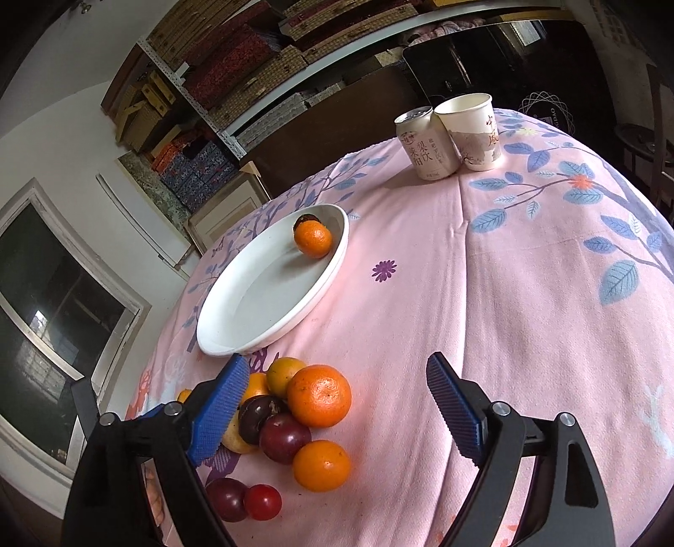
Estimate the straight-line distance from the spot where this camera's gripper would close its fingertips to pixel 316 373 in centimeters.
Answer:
4.5

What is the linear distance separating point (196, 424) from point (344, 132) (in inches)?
46.01

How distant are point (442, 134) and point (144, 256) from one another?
5.150ft

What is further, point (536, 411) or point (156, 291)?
point (156, 291)

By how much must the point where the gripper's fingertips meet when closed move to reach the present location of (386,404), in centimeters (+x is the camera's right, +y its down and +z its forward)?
(3.1, 4.3, 3.3)

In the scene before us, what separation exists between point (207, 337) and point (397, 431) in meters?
0.270

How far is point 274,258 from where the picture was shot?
1.312 ft

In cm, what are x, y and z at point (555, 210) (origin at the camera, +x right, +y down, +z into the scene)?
(18.6, -6.6, 15.8)

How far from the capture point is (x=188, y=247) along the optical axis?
4.853ft

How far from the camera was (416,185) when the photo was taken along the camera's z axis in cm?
32.0

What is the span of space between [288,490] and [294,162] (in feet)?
4.045

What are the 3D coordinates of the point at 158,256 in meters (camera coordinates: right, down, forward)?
(-1.079, -0.183, 1.279)

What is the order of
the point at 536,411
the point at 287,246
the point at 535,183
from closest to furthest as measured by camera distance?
1. the point at 536,411
2. the point at 535,183
3. the point at 287,246

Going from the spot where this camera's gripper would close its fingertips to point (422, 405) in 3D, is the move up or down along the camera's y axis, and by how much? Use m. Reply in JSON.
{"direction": "down", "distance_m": 0.039}

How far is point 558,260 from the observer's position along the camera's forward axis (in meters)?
0.138

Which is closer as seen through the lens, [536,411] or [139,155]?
[536,411]

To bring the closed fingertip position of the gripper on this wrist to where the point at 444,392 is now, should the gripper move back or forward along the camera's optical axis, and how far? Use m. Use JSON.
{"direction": "back", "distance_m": 0.040}

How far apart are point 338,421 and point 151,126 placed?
1.747 m

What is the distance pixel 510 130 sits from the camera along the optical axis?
25.9cm

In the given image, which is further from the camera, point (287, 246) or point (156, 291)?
point (156, 291)

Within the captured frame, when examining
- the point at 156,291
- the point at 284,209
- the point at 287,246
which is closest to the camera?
the point at 287,246

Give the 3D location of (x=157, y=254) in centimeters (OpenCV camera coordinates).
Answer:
(-108.6, -19.6, 127.4)

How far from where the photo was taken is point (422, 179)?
12.69 inches

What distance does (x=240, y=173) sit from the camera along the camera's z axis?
3.780ft

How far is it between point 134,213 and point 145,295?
0.505 metres

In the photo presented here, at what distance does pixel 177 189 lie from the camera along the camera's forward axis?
4.492 feet

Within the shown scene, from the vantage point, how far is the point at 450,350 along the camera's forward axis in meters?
0.159
